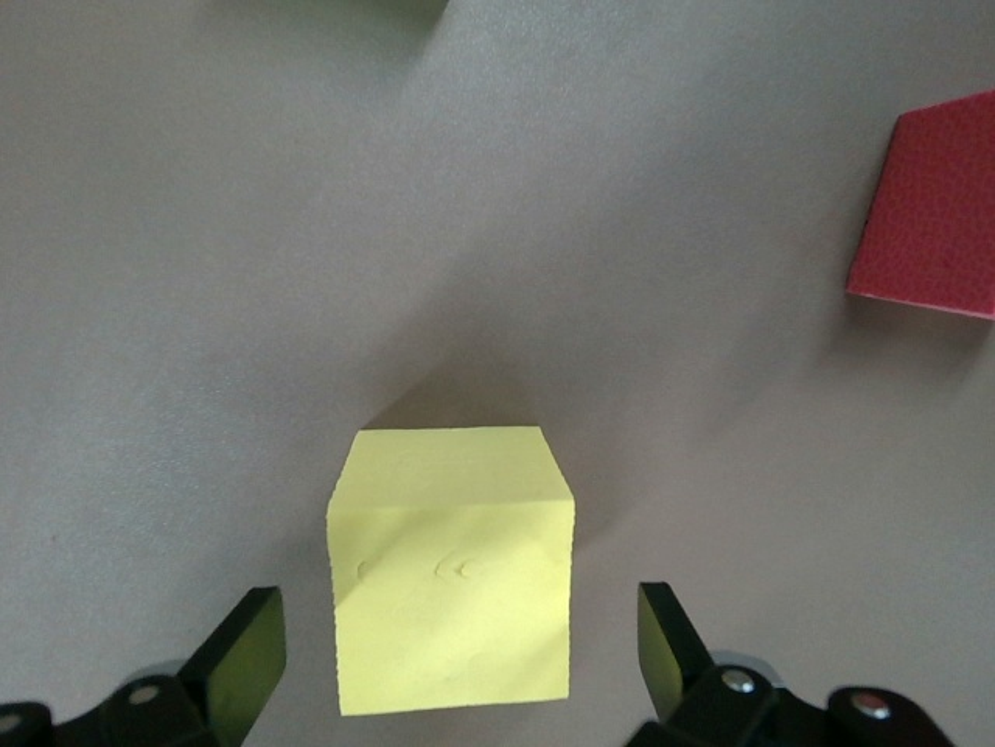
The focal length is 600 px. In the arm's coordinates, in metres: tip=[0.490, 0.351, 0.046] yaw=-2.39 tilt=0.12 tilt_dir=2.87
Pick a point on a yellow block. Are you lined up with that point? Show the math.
Yellow block: pixel (451, 568)
Spot straight below the gripper: (461, 595)
Offset right in the image ≈ -0.003 m
Offset up in the image ≈ 0.015 m
Image right, in the arm's axes = (cos(yaw), sin(yaw)) = (cos(-2.39), sin(-2.39)) = (-0.731, -0.683)
Image up, in the arm's axes = (-sin(yaw), cos(yaw)) = (0.683, -0.731)
Move = offset right × image right + offset up × image up = -0.003 × (-0.731, -0.683) + 0.015 × (0.683, -0.731) = (0.012, -0.009) m
Goal = tip + move = (0.490, 0.351) + (0.012, -0.009) = (0.502, 0.342) m
Length of the move = √(0.012² + (-0.009)²) = 0.015 m
Lined up (within 0.02 m)? 0.015 < 0.02, so yes
